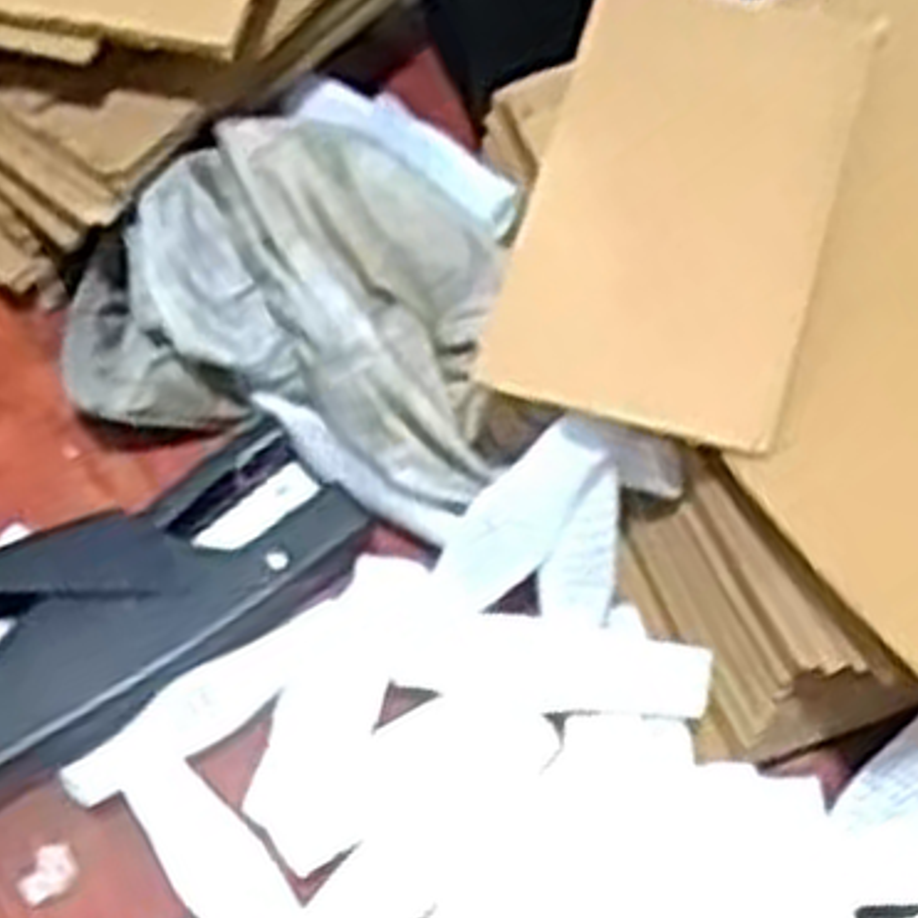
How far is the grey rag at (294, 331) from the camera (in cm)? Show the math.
Opposite edges: (70, 308), (502, 466)
True size ≈ 13.6 cm
Apparent size = sqrt((502 - 70)^2 + (466 - 308)^2) = 460 px
Focal length ≈ 1920 px
Distance = focal length * true size / apparent size = 1920 * 13.6 / 460 = 56.8 cm
